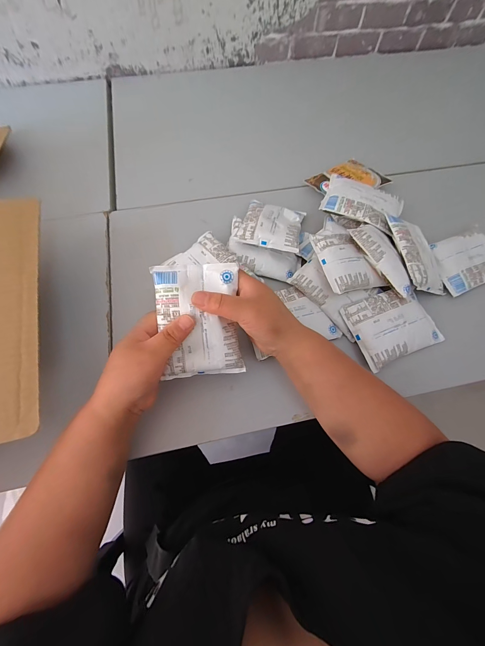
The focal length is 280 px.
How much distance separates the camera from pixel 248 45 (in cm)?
63.7

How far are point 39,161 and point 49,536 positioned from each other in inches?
24.04

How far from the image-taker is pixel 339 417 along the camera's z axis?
307mm

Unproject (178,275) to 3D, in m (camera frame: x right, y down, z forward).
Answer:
(-0.071, -0.053, 0.308)

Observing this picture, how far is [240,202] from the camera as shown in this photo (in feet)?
1.63

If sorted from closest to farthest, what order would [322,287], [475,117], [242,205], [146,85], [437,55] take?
[322,287] → [242,205] → [146,85] → [437,55] → [475,117]

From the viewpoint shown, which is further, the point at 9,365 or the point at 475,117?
the point at 475,117

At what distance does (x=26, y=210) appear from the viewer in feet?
1.14

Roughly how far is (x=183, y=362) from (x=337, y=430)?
19.2cm

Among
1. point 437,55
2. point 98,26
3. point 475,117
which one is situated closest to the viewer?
point 98,26

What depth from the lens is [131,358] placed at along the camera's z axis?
0.27 m

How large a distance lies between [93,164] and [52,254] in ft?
0.68

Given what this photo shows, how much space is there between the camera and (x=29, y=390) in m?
0.27

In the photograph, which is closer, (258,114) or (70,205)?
(70,205)

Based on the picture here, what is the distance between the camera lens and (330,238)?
396 mm

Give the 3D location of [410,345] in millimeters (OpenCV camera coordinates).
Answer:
(232, 31, 381)

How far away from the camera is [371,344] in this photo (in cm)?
37.6

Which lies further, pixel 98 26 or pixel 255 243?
pixel 98 26

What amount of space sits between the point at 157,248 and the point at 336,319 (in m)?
0.31

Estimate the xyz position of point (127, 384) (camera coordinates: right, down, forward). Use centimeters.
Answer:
(-11.2, 6.0, 26.8)

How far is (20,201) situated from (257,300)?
1.087ft

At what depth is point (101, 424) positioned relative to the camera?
0.868 feet

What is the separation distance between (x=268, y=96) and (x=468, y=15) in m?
0.50
